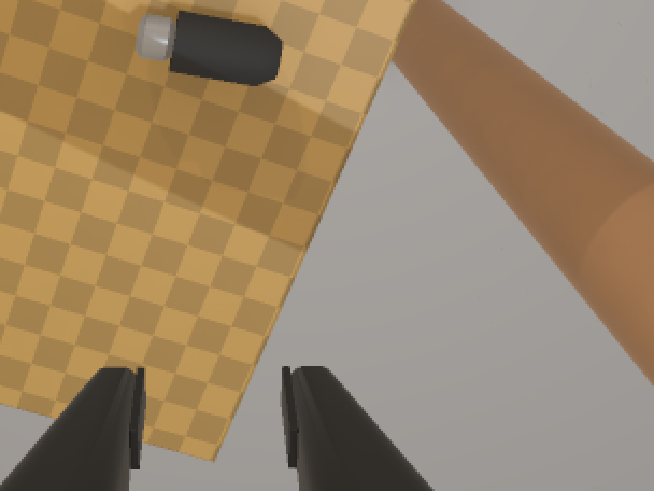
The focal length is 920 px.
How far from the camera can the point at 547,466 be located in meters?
1.462

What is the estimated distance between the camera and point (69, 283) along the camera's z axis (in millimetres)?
395

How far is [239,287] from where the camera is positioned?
0.408 meters

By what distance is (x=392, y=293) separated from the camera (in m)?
1.295

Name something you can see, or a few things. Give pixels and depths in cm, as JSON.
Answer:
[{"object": "plug", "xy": [211, 48], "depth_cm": 33.6}]

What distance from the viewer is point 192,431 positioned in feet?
1.437

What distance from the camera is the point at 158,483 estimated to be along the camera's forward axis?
1384 mm

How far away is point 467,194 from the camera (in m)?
1.244
